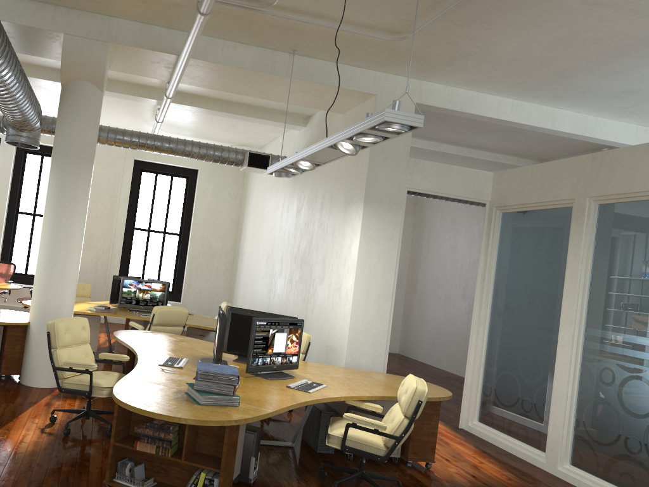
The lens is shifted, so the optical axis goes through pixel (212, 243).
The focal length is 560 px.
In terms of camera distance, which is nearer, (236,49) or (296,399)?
(296,399)

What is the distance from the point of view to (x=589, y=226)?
19.4 feet

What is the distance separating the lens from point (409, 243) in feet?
48.5

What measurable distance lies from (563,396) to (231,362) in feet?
11.5

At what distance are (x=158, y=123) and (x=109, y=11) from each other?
336cm

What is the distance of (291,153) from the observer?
34.2 feet

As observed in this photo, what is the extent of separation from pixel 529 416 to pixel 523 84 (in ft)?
13.2

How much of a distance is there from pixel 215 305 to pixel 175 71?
7.76 m

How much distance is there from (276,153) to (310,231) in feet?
10.0

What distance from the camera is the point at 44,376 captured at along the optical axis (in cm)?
669

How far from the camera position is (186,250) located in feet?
45.6

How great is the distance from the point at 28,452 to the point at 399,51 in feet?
18.7

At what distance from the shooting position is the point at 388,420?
15.2 feet

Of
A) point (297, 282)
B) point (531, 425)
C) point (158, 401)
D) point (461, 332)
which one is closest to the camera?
point (158, 401)

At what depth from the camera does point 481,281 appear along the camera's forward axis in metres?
7.42

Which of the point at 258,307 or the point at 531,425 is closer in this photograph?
the point at 531,425

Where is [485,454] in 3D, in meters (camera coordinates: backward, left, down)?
(-6.30, -3.06, 2.37)

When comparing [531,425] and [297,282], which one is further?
[297,282]

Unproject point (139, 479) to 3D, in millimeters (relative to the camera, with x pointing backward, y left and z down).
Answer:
(-4043, 521, 1694)

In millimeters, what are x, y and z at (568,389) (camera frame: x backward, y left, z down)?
(-5890, -3731, 1524)

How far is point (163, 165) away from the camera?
13800 millimetres

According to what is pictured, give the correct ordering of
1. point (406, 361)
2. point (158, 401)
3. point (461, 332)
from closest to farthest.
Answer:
point (158, 401), point (461, 332), point (406, 361)

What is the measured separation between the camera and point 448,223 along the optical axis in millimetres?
13296
